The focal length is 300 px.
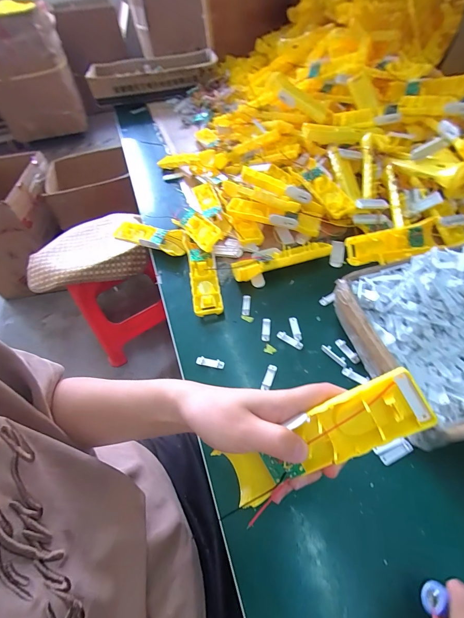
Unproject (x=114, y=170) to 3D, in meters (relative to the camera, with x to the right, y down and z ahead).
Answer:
(-0.587, -0.706, 1.559)

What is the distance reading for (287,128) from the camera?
0.661 meters

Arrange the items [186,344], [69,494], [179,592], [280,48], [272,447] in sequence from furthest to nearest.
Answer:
[280,48], [186,344], [179,592], [69,494], [272,447]

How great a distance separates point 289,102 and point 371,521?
77.4 centimetres

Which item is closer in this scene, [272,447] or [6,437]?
[272,447]

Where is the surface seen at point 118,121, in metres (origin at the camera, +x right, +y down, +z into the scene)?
(-0.364, -0.614, 0.995)

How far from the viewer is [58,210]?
1410 millimetres

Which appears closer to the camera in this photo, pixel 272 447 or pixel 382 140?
pixel 272 447

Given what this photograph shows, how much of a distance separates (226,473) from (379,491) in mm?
158

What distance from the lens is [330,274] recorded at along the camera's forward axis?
0.496 metres

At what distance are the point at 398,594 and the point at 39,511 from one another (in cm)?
30.2

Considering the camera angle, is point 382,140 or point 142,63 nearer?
point 382,140

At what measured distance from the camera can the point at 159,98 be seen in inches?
40.47

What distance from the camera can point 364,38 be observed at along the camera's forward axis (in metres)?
0.673

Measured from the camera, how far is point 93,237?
114.7 centimetres

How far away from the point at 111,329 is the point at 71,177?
3.103ft

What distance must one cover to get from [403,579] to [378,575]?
0.068 feet

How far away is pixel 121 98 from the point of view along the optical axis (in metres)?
1.037

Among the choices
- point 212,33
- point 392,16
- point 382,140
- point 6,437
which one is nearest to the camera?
point 6,437

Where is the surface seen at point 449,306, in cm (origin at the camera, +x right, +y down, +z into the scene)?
(26.2, -0.4, 35.0)

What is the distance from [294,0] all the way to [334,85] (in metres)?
0.647

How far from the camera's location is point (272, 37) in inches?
41.68

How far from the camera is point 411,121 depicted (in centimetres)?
58.0
